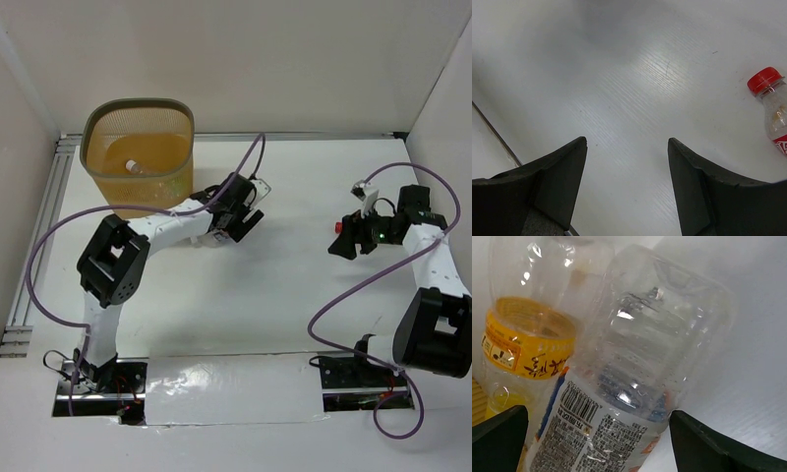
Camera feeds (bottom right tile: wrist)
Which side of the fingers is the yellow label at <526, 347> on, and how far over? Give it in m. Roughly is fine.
left by 0.04 m
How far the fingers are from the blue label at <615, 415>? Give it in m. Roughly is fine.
0.02 m
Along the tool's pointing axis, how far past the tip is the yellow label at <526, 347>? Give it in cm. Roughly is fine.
3 cm
